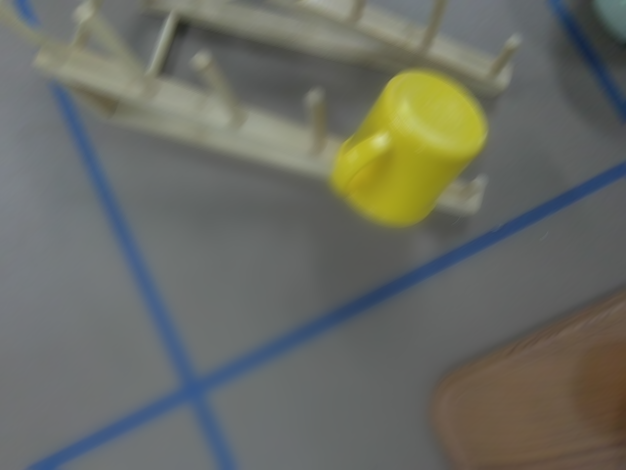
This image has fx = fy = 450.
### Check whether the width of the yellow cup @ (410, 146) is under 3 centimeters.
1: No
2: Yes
1: No

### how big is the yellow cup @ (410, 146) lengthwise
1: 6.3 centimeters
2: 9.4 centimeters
2: 9.4 centimeters

